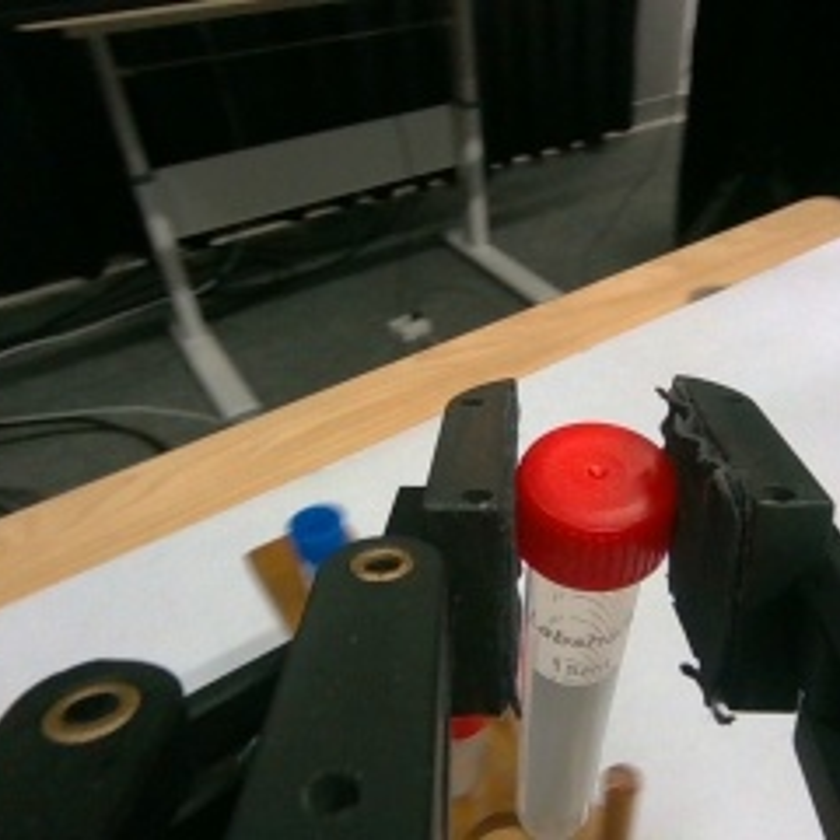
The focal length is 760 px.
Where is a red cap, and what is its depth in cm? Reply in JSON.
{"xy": [596, 477], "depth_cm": 9.6}
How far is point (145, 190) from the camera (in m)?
1.480
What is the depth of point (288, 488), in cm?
41.4
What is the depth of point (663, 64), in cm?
269.7
